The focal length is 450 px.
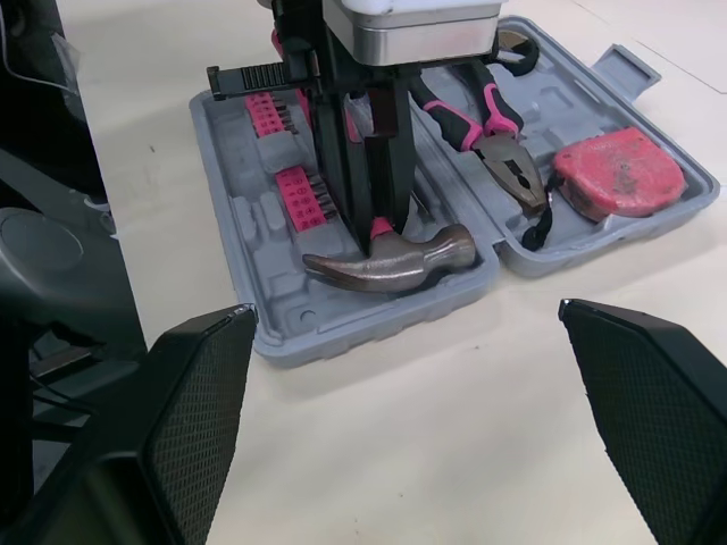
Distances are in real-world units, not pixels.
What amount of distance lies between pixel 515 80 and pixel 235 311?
27.8 centimetres

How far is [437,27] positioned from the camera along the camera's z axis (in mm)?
116

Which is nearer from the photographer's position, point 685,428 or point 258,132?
point 685,428

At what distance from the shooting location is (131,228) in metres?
0.253

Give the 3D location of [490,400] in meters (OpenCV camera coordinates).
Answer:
(0.051, 0.053, 0.187)

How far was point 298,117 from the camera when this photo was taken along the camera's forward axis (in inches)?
11.26

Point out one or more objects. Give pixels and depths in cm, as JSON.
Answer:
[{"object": "red tape measure", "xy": [618, 170], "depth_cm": 23.4}]

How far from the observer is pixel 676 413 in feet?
0.211

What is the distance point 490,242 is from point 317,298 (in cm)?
8.7

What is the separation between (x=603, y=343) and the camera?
84mm

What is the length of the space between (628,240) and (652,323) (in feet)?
0.569

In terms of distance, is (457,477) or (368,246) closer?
(457,477)

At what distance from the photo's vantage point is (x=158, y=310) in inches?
8.64

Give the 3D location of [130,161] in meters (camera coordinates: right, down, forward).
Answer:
(-0.156, -0.073, 0.286)

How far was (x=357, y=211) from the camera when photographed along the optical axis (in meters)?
0.195

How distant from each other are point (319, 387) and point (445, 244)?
85mm

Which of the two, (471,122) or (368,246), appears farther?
(471,122)

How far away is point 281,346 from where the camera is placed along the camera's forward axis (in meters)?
0.190
